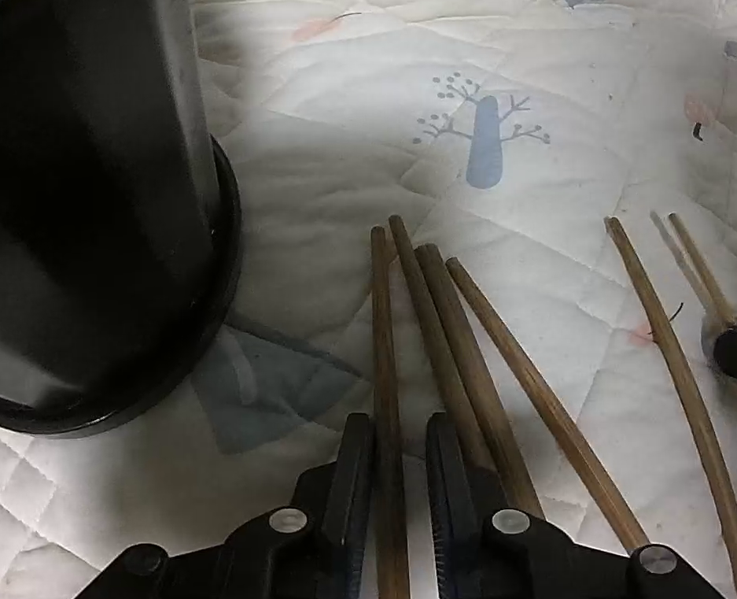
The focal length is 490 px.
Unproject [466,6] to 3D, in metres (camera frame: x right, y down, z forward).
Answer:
(0.045, -0.141, 0.200)

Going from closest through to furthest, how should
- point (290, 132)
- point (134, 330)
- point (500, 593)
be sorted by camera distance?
point (500, 593), point (134, 330), point (290, 132)

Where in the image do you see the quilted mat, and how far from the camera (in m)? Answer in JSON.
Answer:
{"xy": [479, 15], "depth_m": 0.203}

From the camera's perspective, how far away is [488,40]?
197mm

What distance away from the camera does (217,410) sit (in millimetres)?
125

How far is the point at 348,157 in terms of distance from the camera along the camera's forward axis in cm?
16.2

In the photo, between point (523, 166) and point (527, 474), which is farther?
point (523, 166)

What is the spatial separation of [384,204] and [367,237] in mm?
14

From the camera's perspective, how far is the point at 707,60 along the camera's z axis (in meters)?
0.227

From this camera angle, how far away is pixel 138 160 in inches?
2.77

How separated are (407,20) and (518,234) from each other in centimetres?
11.7

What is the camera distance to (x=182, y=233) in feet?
0.324

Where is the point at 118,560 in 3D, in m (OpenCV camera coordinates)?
(-0.042, 0.043, 0.064)

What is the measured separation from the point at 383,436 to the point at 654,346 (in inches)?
3.99

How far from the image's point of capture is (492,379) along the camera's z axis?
13.8cm

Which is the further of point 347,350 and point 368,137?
point 368,137

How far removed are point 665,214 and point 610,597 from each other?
0.167 meters

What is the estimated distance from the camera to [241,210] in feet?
0.488
